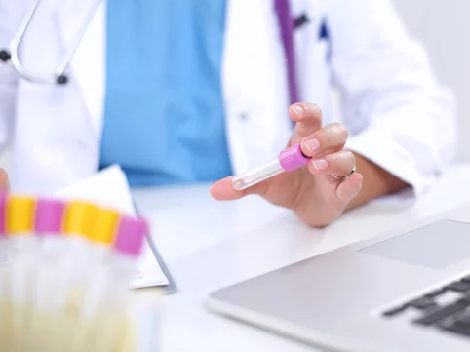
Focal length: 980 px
Query: Measured side to side, is the test tube at pixel (271,168) larger than 1 inch?
Result: no
Query: So how far away from us is the pink tube cap at pixel (131,236) in this picture? [inches] Roughly is fine. Reply in plain English.
Result: Roughly 22 inches.
Query: Which is nearer to us in this shot, the test tube at pixel (271,168) or the yellow tube cap at pixel (19,215)? Reply in plain English.
Result: the yellow tube cap
